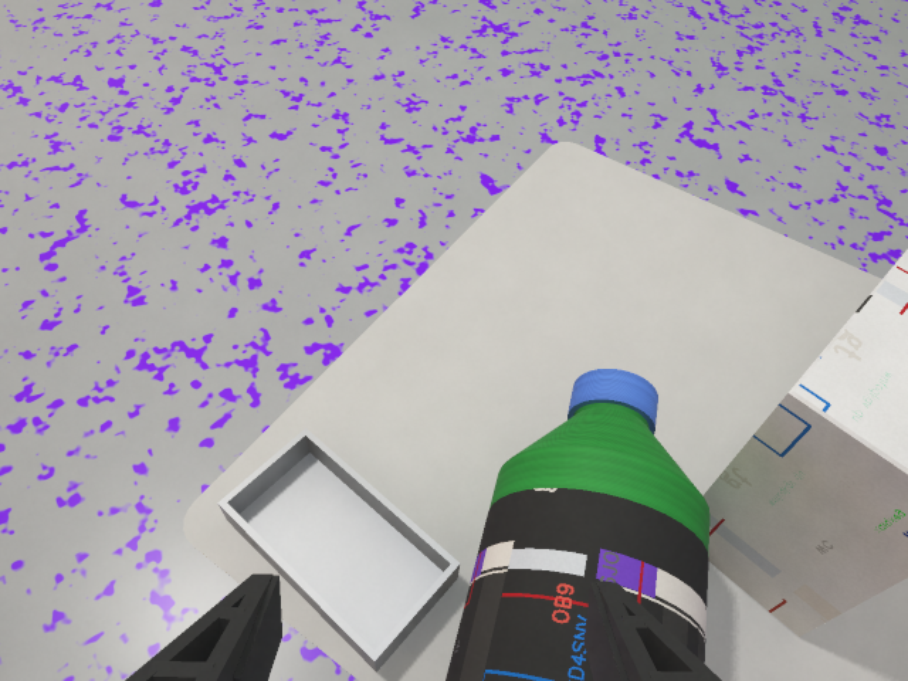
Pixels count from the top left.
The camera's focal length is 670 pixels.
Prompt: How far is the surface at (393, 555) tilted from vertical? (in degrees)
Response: 90

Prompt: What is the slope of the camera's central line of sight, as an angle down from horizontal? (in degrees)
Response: 53

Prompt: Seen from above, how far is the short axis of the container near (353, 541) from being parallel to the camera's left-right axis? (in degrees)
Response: 53

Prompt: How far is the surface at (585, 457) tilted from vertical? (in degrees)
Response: 71

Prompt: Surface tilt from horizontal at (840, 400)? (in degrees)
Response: 0

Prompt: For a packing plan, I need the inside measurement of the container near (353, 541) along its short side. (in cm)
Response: 3.5

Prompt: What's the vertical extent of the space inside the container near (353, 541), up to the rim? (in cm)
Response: 1.3

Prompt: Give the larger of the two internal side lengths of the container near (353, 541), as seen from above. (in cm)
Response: 7.0

